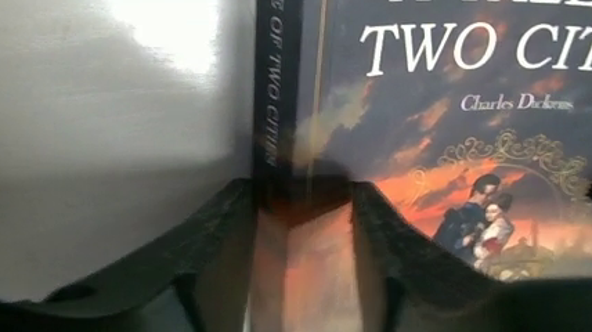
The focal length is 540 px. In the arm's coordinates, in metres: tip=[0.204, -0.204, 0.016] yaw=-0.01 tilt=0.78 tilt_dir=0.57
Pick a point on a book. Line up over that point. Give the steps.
Book: at (541, 14)
Spot straight below the gripper: (302, 191)
Error right in the image ≈ 0.054 m
Error up in the image ≈ 0.046 m
Image right, in the arm's axes = (cos(yaw), sin(yaw)) = (cos(-0.01), sin(-0.01)) = (1.000, -0.010)
Image up, in the arm's axes = (-sin(yaw), cos(yaw)) = (0.010, 1.000)
Move = error right · image right + error up · image up = 0.054 · (1.000, -0.010) + 0.046 · (0.010, 1.000) = (0.054, 0.045) m
Target = tip + move = (0.204, -0.204) + (0.054, 0.045) = (0.258, -0.159) m
Length of the move = √(0.054² + 0.045²) = 0.070 m
Lined up before moving (within 0.02 m)? 0.070 ≥ 0.02, so no
